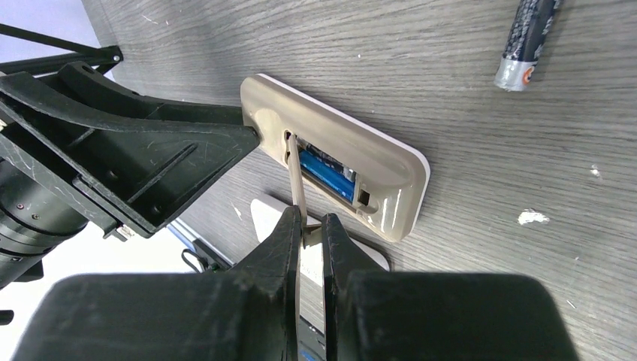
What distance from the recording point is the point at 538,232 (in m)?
0.121

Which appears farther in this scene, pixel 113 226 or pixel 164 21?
pixel 164 21

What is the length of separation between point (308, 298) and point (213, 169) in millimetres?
166

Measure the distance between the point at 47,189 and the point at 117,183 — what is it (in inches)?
1.59

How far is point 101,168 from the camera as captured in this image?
0.172 meters

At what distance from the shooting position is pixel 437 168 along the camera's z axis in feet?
0.468

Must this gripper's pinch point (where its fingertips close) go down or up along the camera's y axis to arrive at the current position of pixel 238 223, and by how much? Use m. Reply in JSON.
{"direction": "down", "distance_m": 0.030}

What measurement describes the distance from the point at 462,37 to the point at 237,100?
6.89 inches

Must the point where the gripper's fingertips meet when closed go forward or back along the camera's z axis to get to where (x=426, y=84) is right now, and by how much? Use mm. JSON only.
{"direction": "back", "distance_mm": 19}

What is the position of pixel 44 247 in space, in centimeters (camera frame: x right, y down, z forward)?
(-17.2, 4.1, 20.0)

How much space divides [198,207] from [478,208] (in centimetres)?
39.2

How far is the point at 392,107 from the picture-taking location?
0.147 m

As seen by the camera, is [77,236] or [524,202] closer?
[524,202]

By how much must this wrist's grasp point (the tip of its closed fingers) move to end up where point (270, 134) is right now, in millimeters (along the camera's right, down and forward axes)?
(-27, -44, 42)

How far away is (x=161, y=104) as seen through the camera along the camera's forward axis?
0.217 meters

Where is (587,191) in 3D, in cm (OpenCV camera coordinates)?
(8.7, 0.3, 10.5)

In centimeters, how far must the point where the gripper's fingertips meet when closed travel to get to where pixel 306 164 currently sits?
3.8

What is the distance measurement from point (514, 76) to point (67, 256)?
29.33 inches

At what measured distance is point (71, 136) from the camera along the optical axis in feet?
0.543

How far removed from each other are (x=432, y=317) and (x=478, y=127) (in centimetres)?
10.8

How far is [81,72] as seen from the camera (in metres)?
0.202

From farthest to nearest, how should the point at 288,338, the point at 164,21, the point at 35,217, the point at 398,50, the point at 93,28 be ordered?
the point at 93,28 → the point at 164,21 → the point at 35,217 → the point at 398,50 → the point at 288,338

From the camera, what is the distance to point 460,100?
0.123 m

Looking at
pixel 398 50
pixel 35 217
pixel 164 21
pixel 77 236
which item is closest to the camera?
pixel 398 50

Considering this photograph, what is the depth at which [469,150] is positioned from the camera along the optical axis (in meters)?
0.128

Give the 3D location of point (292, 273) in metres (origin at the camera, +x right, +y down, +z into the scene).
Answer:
(-0.007, 0.025, 0.087)

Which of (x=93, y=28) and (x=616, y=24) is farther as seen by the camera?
(x=93, y=28)
